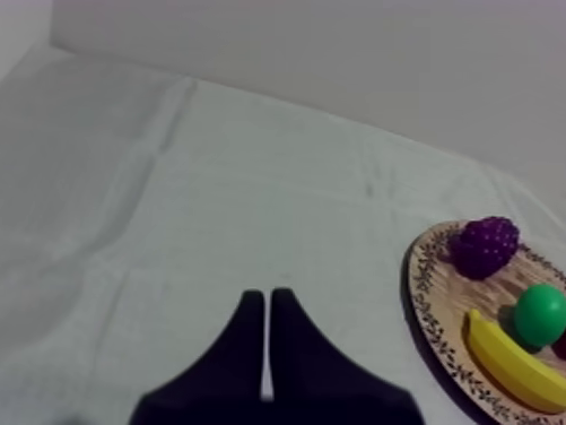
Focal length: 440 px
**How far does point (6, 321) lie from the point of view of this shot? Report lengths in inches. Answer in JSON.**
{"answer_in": 10.6}

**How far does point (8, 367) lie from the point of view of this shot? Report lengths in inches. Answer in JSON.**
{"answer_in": 9.5}

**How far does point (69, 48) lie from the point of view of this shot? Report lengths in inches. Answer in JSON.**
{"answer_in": 24.1}

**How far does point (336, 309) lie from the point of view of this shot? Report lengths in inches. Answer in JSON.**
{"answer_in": 15.1}

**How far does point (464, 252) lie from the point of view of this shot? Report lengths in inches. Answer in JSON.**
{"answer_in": 18.1}

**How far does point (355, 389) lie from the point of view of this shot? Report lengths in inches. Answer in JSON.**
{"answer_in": 2.8}

